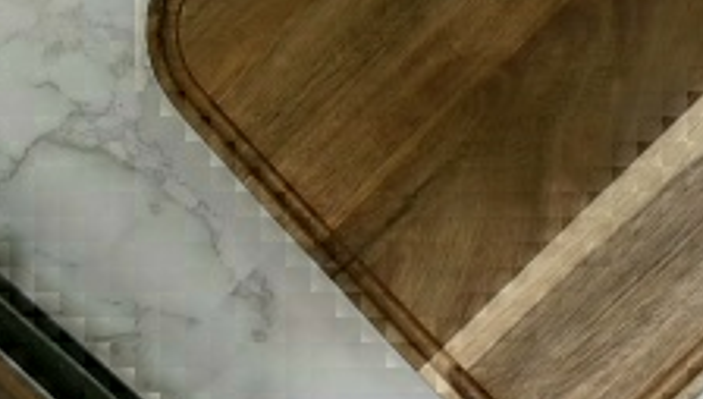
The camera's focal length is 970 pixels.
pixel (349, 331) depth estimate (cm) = 46
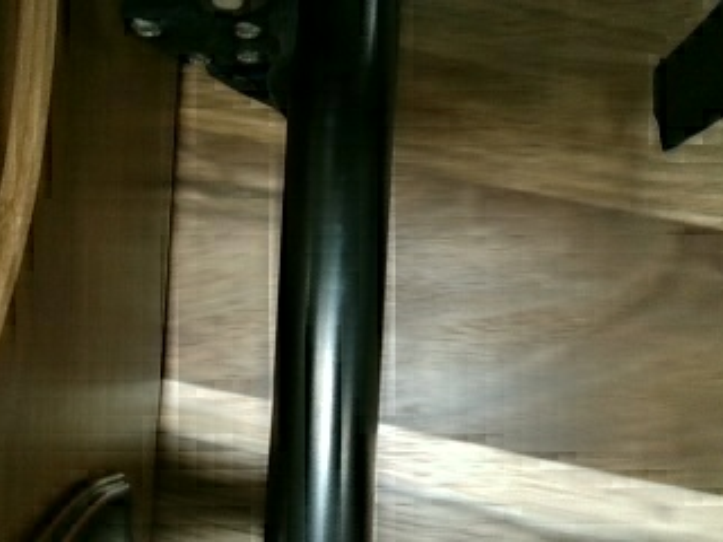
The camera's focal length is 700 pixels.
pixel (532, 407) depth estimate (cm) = 20
